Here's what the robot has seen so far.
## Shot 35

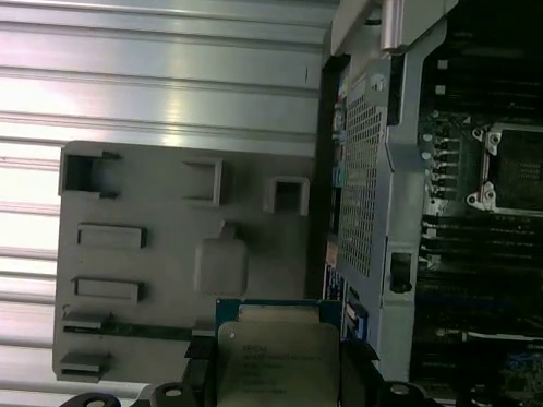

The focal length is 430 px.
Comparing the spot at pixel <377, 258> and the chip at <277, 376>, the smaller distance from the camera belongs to the chip at <277, 376>.
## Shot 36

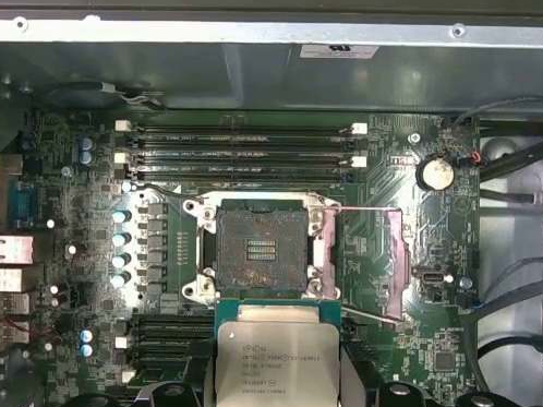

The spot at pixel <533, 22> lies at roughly 13.9 cm from the camera.
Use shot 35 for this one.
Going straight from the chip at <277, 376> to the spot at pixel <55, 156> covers 30.8 cm.
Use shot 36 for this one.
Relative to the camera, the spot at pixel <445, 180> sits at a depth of 28.4 cm.
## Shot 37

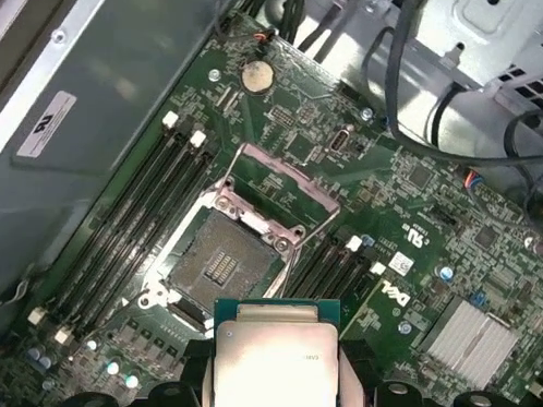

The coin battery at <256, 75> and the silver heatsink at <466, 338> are 21.3 cm apart.
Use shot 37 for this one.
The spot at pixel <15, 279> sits 25.1 cm from the camera.
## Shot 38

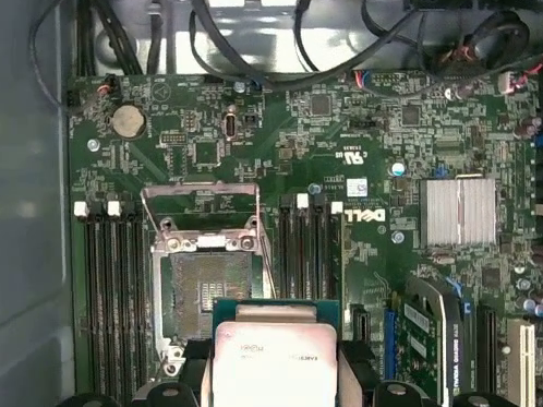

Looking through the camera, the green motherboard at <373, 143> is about 28.2 cm away.
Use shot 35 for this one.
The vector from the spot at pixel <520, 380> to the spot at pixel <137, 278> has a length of 33.9 cm.
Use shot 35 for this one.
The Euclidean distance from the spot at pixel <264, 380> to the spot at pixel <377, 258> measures 10.1 cm.
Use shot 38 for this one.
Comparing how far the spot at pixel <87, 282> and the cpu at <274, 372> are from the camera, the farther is the spot at pixel <87, 282>.
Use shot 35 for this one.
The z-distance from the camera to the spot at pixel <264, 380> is 14.8 cm.
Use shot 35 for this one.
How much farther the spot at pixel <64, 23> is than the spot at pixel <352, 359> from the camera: 22.5 cm.
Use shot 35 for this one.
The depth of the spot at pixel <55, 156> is 36.7 cm.
